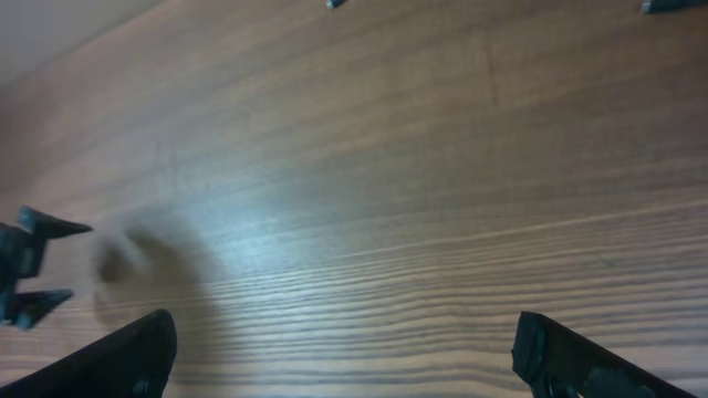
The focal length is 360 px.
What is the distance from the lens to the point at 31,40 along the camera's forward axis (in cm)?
69.8

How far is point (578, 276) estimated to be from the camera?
0.302 meters

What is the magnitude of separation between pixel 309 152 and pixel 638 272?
0.341 m

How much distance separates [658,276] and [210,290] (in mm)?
451

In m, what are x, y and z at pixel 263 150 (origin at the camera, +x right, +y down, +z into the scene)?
(-0.112, -0.061, 0.465)

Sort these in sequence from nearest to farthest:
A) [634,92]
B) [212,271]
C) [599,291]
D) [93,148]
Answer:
[599,291]
[634,92]
[212,271]
[93,148]

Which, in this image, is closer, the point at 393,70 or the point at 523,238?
the point at 523,238

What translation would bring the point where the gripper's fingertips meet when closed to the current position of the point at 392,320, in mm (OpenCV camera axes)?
(41, 85, 257)

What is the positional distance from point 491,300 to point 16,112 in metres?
0.970

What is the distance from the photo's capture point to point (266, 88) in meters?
0.489

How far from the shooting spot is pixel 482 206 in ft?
1.133

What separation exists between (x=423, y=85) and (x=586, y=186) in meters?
0.192

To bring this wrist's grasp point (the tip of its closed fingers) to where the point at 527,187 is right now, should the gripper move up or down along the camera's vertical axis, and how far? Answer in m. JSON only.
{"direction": "up", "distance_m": 0.045}

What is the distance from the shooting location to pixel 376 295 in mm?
364

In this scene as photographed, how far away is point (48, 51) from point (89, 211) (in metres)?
0.406

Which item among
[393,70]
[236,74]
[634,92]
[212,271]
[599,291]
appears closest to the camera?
[599,291]

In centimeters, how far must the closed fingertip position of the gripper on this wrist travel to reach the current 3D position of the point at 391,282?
27.5

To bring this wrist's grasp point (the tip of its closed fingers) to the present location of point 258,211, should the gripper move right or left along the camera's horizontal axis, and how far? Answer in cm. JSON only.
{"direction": "left", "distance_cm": 11.4}

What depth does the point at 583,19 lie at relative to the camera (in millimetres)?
351

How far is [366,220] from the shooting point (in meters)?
0.387

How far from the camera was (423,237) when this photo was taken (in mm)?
360

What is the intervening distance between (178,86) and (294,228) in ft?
1.074

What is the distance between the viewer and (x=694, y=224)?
28.1 cm

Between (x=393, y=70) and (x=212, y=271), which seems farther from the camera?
(x=212, y=271)

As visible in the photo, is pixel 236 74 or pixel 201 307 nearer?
pixel 201 307

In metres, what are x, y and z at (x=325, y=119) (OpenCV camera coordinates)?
(-0.030, -0.095, 0.439)

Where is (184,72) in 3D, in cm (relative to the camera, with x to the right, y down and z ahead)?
(-26.4, -19.9, 56.6)
